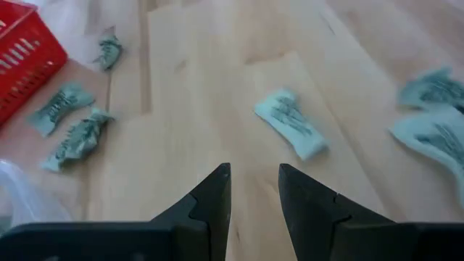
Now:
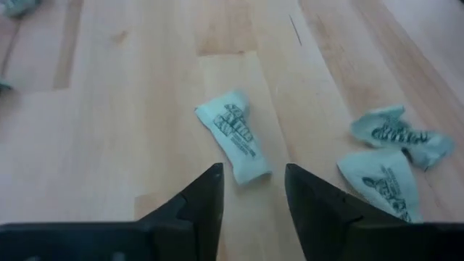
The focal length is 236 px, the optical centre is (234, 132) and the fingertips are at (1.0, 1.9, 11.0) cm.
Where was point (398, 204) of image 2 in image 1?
[459, 155]
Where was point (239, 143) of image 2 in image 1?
[296, 126]
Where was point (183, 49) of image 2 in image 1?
[232, 63]
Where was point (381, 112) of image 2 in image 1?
[426, 78]
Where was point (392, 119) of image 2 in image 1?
[439, 81]
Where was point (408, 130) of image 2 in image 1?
[459, 87]
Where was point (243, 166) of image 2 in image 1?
[302, 145]
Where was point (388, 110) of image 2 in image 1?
[432, 74]
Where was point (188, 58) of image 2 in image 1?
[238, 70]
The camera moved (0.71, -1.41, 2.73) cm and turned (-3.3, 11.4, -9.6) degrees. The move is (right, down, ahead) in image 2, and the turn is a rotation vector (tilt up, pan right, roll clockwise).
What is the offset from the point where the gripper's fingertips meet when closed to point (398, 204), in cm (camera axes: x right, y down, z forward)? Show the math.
Match in image 1: (459, 155)
Lens distortion: small
Without the rotation = (459, 155) rotated by (3.3, -11.4, 9.6) degrees = (377, 167)
Shift in y = 167 - 204 = -37 px
Pixels from centre = 167 - 132 = 35 px
Depth = (focal length * move down - pixels from centre * move ahead) / shift = (236 * (-1.41) - 35 * 2.73) / (-37) = (-332.76 - 95.55) / (-37) = -428.31 / (-37) = 11.6 cm
Right of the camera: about 8.2 cm
Down from the camera: about 3.6 cm
Offset = (right, down, depth) - fingertips = (8.2, 3.6, 11.6) - (1.0, 1.9, 11.0) = (7.2, 1.7, 0.6) cm
If I closed now, would that point be between the fingertips? no
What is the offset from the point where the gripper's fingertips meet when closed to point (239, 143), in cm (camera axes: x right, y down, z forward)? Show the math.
Match in image 1: (296, 126)
Lens distortion: small
Without the rotation = (296, 126) rotated by (3.3, -11.4, 9.6) degrees = (249, 119)
Shift in y = 119 - 143 = -24 px
Pixels from centre = 119 - 132 = -13 px
Depth = (focal length * move down - pixels from centre * move ahead) / shift = (236 * (-1.41) - (-13) * 2.73) / (-24) = (-332.76 - (-35.49)) / (-24) = -297.27 / (-24) = 12.4 cm
Right of the camera = (x - centre x) * depth / focal length = (239 - 234) * 12.4 / 236 = 0.3 cm
Down from the camera = (y - centre y) * depth / focal length = (143 - 132) * 12.4 / 236 = 0.6 cm
Offset = (right, down, depth) - fingertips = (0.3, 0.6, 12.4) - (1.0, 1.9, 11.0) = (-0.7, -1.3, 1.4) cm
If I closed now, would that point be between the fingertips? no
